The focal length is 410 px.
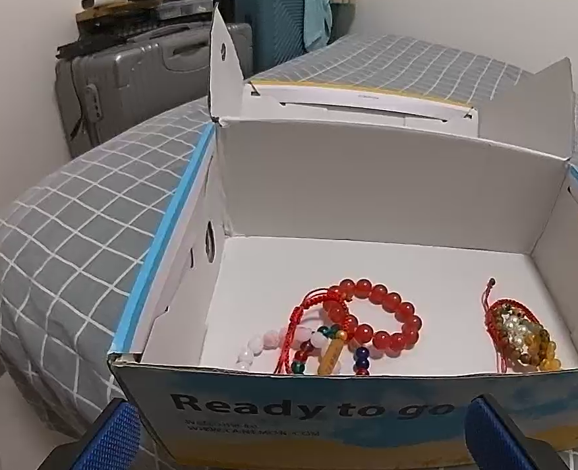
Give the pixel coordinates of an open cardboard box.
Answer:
(389, 426)

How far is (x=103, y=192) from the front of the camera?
456 mm

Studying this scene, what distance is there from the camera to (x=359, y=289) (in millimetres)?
329

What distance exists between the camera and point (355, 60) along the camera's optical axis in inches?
41.59

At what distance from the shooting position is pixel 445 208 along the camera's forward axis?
0.369 m

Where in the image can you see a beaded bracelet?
(380, 314)

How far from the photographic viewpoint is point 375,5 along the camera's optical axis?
1253 mm

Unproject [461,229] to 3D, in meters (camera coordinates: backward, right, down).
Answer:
(-0.381, 0.171, -0.010)

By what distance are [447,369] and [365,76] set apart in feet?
2.841

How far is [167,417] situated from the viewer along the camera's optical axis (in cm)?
17.3

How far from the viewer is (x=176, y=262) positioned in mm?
221

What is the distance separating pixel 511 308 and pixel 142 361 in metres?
0.302

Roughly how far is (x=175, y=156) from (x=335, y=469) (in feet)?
1.461

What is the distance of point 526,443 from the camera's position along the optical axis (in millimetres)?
74

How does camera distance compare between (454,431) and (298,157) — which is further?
(298,157)

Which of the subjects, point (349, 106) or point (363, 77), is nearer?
point (349, 106)

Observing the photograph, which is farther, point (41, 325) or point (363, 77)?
point (363, 77)

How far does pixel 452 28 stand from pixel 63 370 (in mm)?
1396

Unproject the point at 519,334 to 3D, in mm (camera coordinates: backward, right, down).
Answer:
(-290, 192, 77)
